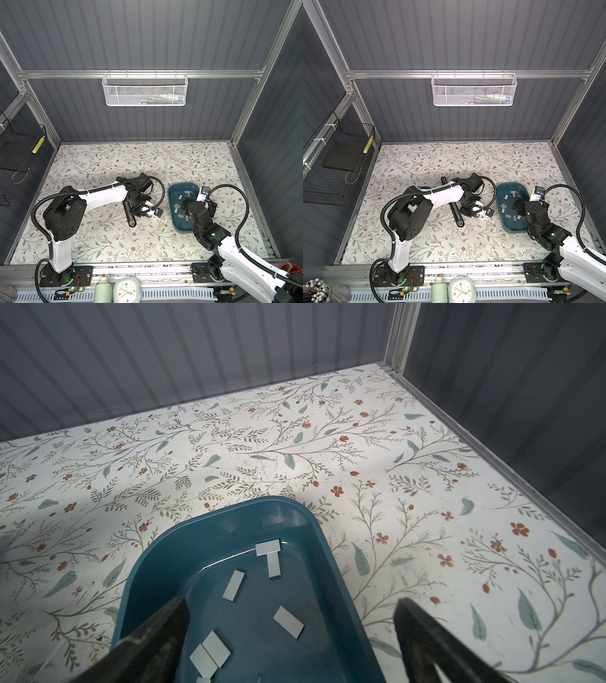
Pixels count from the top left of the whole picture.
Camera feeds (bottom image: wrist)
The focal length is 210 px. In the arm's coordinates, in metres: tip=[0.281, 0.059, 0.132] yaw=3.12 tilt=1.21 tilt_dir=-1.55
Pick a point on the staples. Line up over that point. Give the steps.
Staples: pixel (288, 621)
Where the gripper would land: (304, 650)
Gap right in the image ~ -0.013 m
Gap up in the image ~ 0.020 m
Image right, in the arm's axes = (cos(yaw), sin(yaw)) = (cos(3.12), sin(3.12)) = (-1.000, 0.022)
Image up, in the arm's axes = (-sin(yaw), cos(yaw)) = (-0.022, -1.000)
Move = gap right * image right + gap up * image up = -0.013 * (-1.000, 0.022) + 0.020 * (-0.022, -1.000) = (0.013, -0.020) m
Goal = tip + move = (0.281, 0.059) + (0.013, -0.020) = (0.294, 0.039) m
Distance to move = sqrt(0.013**2 + (-0.020)**2) = 0.024 m
Lined up to begin with (within 0.02 m)? 0.024 >= 0.02, so no
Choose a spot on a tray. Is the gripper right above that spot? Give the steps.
Tray: pixel (213, 539)
Where the gripper would land: (304, 650)
Gap right in the image ~ -0.088 m
Gap up in the image ~ 0.085 m
Image right, in the arm's axes = (cos(yaw), sin(yaw)) = (cos(3.12), sin(3.12)) = (-1.000, 0.022)
Image up, in the arm's axes = (-sin(yaw), cos(yaw)) = (-0.022, -1.000)
Move = gap right * image right + gap up * image up = -0.088 * (-1.000, 0.022) + 0.085 * (-0.022, -1.000) = (0.086, -0.087) m
Goal = tip + move = (0.281, 0.059) + (0.086, -0.087) = (0.367, -0.028) m
Distance to move = sqrt(0.086**2 + (-0.087)**2) = 0.122 m
Lined up (within 0.02 m)? 0.122 >= 0.02, so no
